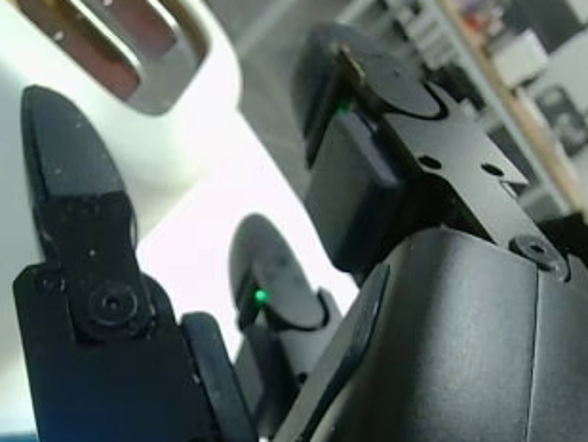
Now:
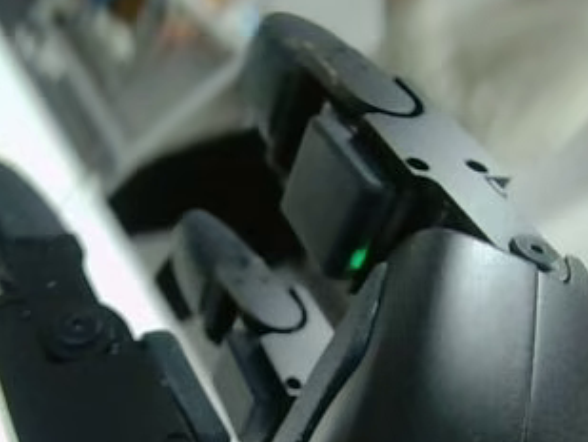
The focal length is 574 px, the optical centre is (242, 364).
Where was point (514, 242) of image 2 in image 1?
on the gripper
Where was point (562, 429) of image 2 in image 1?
on the gripper
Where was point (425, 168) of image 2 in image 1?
on the gripper
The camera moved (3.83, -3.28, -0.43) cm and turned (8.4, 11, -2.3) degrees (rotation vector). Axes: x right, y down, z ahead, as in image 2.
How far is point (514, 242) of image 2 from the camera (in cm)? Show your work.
Match in image 1: it moves with the camera, so can't triangulate
Depth by eye ≈ 8.3 cm
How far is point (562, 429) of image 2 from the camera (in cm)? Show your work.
Match in image 1: it moves with the camera, so can't triangulate
Depth by eye ≈ 6.4 cm
